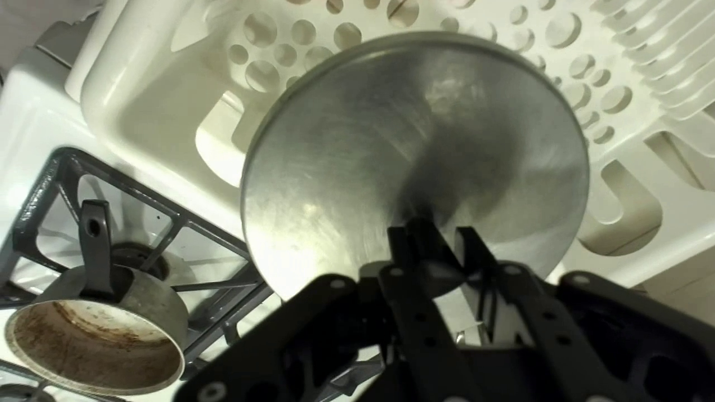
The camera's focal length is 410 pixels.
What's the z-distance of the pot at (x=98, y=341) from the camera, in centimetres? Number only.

48.4

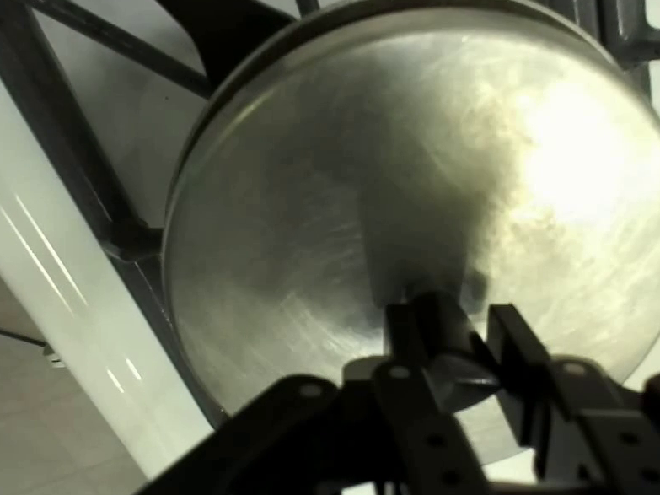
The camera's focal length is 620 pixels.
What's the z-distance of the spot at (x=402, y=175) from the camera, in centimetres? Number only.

15.2

